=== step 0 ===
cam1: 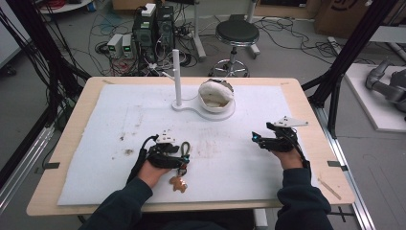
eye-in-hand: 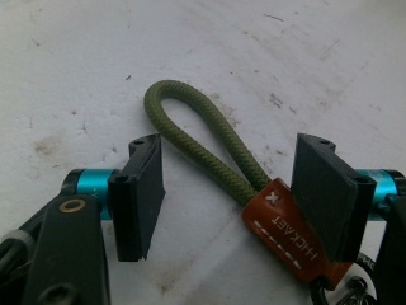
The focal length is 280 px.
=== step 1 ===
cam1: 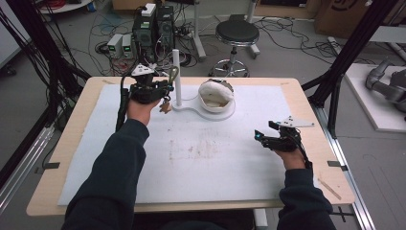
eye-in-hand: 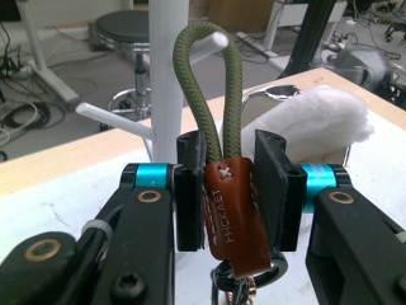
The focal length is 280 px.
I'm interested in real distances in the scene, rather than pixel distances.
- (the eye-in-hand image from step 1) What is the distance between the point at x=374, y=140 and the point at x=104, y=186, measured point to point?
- Around 16.5 inches.
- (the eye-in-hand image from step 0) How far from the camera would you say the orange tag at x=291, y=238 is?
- Around 3.8 inches.
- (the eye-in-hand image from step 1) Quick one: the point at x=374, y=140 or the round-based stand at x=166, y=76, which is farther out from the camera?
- The point at x=374, y=140.
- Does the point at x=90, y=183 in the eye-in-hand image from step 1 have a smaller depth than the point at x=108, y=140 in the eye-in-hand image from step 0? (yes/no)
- No.
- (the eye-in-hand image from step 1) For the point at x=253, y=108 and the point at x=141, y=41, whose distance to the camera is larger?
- The point at x=141, y=41.
